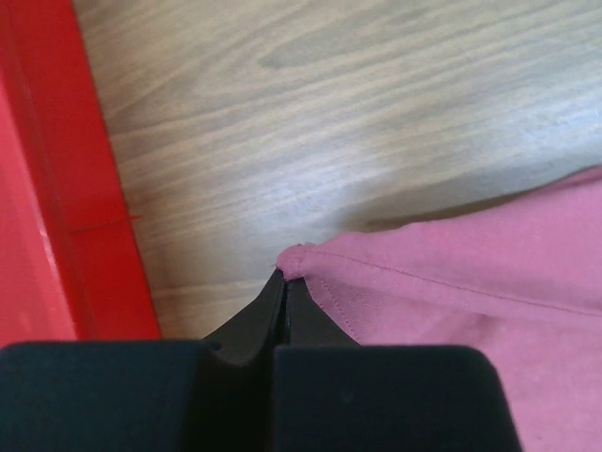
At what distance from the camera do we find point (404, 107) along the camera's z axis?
7.43 inches

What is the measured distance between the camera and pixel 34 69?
0.180m

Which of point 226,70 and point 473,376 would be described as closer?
point 473,376

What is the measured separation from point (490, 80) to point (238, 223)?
154 mm

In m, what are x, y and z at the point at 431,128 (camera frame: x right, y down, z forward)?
(0.065, -0.052, 0.187)

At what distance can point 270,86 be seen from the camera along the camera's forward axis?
203 millimetres

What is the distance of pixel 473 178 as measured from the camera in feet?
0.612

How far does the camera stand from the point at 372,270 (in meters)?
0.191

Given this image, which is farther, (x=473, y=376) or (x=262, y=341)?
(x=262, y=341)

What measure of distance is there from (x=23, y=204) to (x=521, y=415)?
0.887 ft

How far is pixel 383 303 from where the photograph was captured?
0.672 feet

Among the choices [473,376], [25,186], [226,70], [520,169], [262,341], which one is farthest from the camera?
[226,70]

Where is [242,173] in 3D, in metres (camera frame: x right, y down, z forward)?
(-0.036, -0.033, 0.216)

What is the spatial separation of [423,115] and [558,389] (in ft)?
0.525

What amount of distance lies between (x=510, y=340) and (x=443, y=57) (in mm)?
149

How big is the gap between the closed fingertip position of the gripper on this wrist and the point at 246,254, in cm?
8.1

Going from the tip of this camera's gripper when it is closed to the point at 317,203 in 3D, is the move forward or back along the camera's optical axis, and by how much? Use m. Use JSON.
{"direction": "forward", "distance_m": 0.059}

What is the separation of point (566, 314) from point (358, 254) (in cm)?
10.8

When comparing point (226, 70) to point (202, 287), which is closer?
point (226, 70)

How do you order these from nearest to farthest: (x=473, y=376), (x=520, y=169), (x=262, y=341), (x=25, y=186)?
(x=473, y=376) < (x=262, y=341) < (x=25, y=186) < (x=520, y=169)

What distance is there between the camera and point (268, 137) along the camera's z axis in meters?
0.209

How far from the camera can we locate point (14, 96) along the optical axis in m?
0.157

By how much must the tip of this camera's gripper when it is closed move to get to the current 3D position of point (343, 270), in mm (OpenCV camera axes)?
(27, 2, 40)

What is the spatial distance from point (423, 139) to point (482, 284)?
3.18 inches

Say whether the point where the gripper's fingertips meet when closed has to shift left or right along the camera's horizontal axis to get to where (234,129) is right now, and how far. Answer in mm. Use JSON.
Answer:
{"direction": "left", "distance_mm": 33}

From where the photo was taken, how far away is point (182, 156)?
22.4cm

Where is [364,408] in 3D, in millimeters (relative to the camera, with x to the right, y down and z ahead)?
(5, 14, 30)
